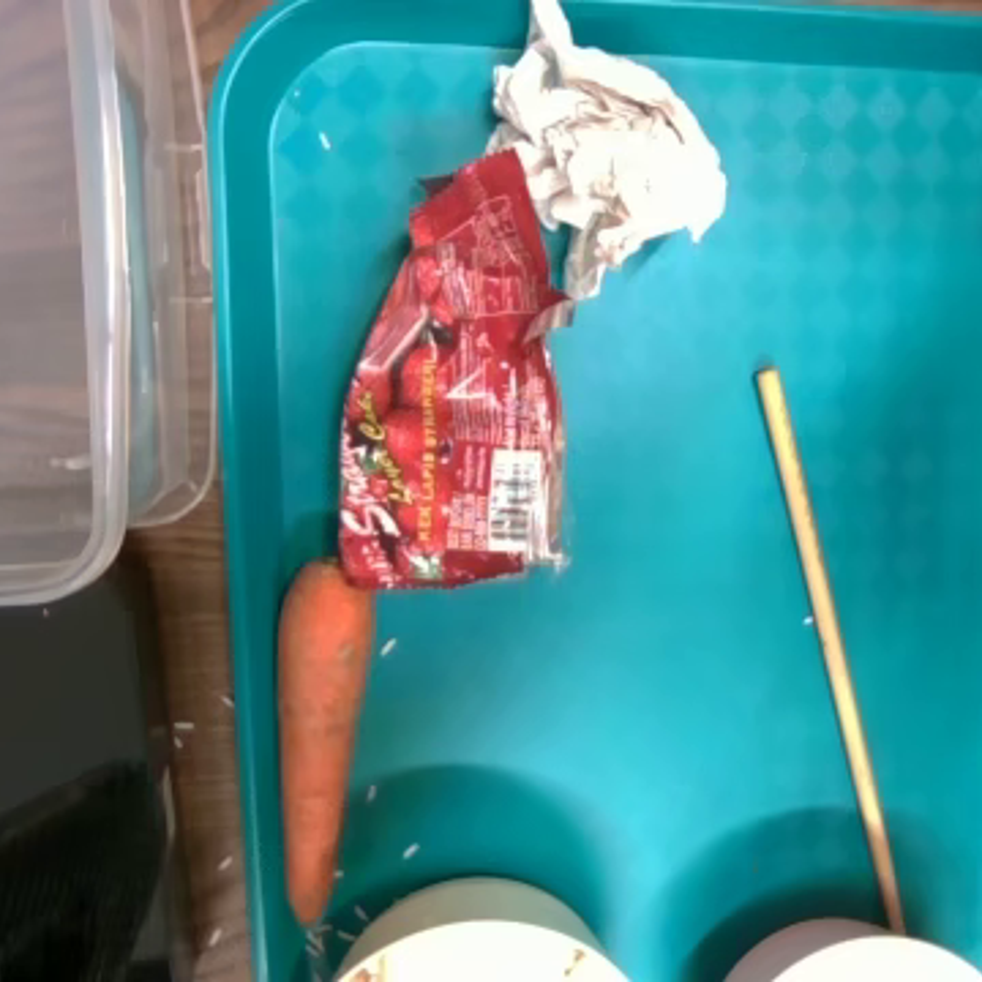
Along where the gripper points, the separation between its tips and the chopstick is 9 in.
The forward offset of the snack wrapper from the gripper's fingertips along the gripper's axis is 7 in.
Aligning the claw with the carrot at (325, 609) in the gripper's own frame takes 3 in to the left and 3 in down.
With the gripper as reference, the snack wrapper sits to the left.
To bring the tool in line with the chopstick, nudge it right.
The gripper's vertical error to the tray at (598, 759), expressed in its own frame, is 6 in down.
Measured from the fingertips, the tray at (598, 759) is 9 in away.
